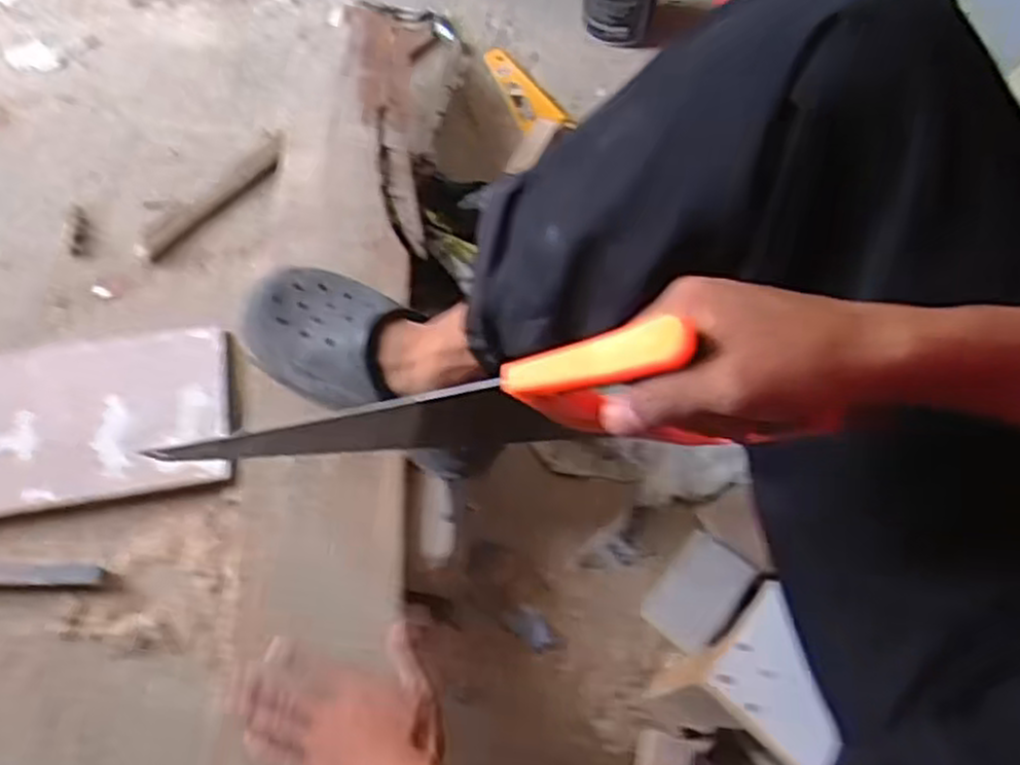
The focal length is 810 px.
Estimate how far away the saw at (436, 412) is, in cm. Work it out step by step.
Edge pixels: (164, 463), (690, 323)
Real size ~ 32.2 cm
Apparent size = sqrt((690 - 164)**2 + (463 - 323)**2) = 544 px
Distance from the camera = focal length * real size / apparent size = 810 * 32.2 / 544 = 47.9 cm
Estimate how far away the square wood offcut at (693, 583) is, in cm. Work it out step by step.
Edge pixels: (732, 550), (666, 641)
Real size ~ 10.6 cm
Apparent size = sqrt((732 - 666)**2 + (641 - 550)**2) = 112 px
Distance from the camera = focal length * real size / apparent size = 810 * 10.6 / 112 = 76.7 cm
